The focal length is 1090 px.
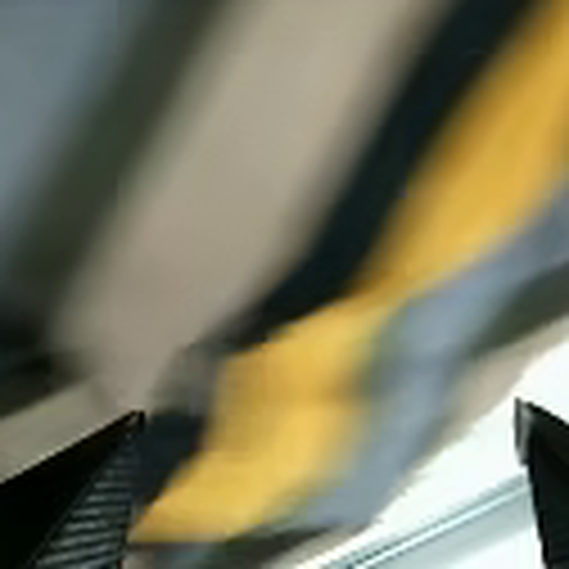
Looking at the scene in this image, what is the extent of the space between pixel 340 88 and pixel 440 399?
8.3 centimetres

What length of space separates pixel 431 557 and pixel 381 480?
0.031 meters

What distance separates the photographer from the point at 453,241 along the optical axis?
0.792 feet

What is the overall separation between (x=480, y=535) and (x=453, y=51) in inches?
5.05

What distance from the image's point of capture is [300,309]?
0.235 m

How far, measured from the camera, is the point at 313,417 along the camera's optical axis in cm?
24.9

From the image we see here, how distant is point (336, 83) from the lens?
0.216 m

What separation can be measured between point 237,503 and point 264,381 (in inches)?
1.27

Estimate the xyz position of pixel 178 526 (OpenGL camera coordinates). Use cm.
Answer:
(-2.4, -5.5, -24.8)

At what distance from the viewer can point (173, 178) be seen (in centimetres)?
21.1

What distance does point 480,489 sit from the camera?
10.83 inches

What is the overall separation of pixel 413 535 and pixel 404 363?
5.1 centimetres

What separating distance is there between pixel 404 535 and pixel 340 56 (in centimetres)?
12.5

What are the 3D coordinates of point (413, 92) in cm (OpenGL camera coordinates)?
(2.6, 3.9, -22.3)

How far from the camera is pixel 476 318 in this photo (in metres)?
0.253

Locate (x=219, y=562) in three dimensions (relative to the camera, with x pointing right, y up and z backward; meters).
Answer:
(-0.015, -0.066, -0.257)

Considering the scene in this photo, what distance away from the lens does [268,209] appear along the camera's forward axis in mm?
222

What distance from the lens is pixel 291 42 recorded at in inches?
8.23
